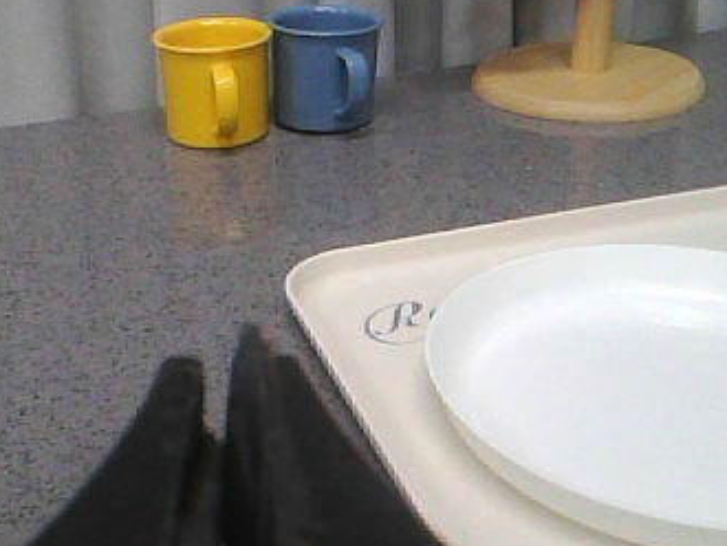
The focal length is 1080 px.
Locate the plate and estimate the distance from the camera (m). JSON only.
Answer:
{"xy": [686, 392], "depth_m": 0.430}

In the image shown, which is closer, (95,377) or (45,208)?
(95,377)

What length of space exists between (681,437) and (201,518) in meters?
0.337

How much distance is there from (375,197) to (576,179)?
0.375 feet

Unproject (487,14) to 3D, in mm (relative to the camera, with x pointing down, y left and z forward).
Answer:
(-196, -94, 822)

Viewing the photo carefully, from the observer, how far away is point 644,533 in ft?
1.156

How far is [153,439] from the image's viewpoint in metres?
0.099

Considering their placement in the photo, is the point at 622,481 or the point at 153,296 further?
the point at 153,296

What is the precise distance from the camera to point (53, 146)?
0.693 metres

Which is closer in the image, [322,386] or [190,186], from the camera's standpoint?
[322,386]

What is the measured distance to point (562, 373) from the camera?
0.443 metres

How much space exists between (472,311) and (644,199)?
0.604 feet

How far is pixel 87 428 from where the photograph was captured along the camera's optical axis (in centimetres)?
40.9

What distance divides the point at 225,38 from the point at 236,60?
2.35 inches

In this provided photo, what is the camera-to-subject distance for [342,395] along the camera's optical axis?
1.405 feet

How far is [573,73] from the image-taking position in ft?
2.519

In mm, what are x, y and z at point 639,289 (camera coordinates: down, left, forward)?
(6, -119, 491)

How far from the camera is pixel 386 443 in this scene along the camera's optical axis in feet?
1.282
